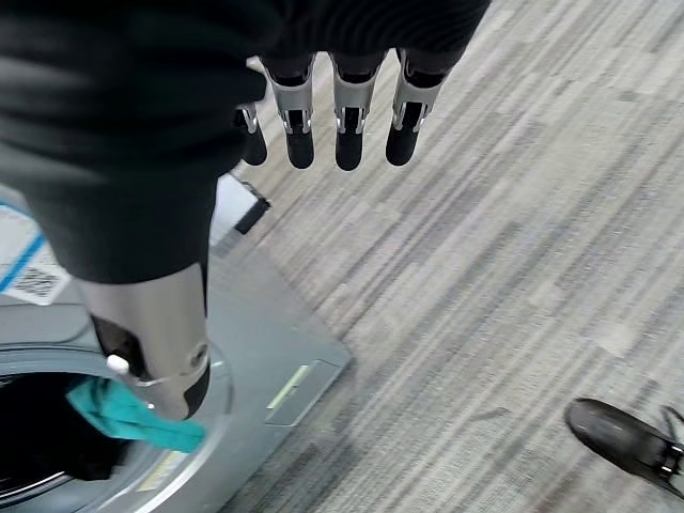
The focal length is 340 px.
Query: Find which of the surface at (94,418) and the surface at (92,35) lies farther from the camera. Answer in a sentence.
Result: Of the surface at (94,418) and the surface at (92,35), the one sitting further away is the surface at (94,418).
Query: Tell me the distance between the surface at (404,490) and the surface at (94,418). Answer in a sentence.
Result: The straight-line distance between the surface at (404,490) and the surface at (94,418) is 46.8 centimeters.
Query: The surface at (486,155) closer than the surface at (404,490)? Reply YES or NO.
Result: NO.
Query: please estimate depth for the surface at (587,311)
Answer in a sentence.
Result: Relative to the camera, the surface at (587,311) sits at a depth of 53.7 centimeters.
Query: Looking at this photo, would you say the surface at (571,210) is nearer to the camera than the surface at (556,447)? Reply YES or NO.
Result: NO.
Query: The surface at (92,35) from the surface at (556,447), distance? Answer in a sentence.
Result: The estimated distance from the surface at (556,447) to the surface at (92,35) is 64.2 centimeters.
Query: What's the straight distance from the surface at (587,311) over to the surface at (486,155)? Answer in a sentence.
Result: The Euclidean distance from the surface at (587,311) to the surface at (486,155) measures 38.7 centimeters.
